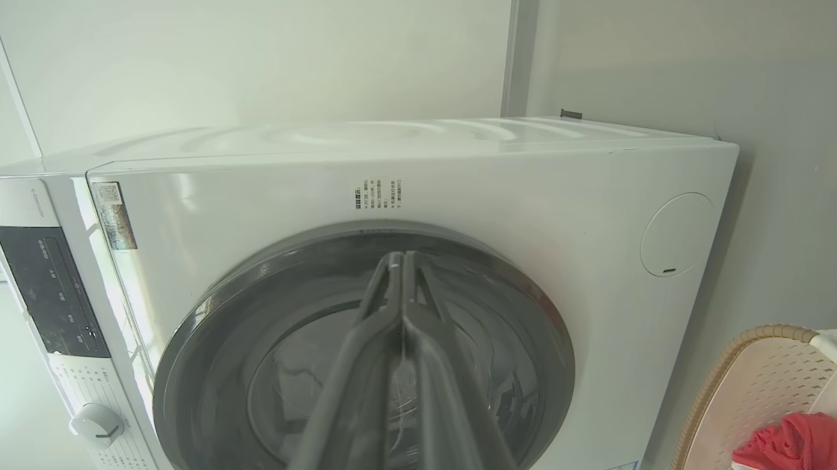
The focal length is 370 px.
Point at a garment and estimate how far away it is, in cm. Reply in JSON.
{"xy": [798, 459], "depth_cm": 33.1}
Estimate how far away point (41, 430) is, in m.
1.031
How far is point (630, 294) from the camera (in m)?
0.487
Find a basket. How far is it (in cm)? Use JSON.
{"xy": [788, 370], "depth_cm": 33.8}
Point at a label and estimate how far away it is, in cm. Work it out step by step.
Pixel: (376, 194)
Edges: (353, 195), (402, 192)
Size in the image = √((402 - 353)² + (195 - 192)²) = 49 px
Actual size ≈ 5.2 cm
Distance from the camera = focal length · actual size / size in the image = 370 · 5.2 / 49 = 39.3 cm
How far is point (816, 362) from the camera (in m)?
0.324
